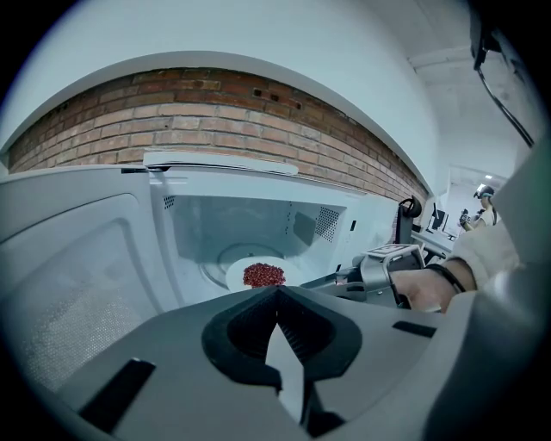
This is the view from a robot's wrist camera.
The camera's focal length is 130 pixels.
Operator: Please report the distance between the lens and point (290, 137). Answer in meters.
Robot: The camera is 0.518 m from point (290, 137).
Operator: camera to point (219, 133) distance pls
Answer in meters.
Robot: That's 0.423 m.
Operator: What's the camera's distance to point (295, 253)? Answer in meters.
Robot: It's about 0.386 m away.
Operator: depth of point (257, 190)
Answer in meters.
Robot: It's 0.153 m away.
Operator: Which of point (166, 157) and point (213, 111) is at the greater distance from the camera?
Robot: Looks like point (213, 111).
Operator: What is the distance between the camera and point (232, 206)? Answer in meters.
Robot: Estimated at 0.404 m.
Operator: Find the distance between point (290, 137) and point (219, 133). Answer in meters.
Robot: Somewhere around 0.302 m.
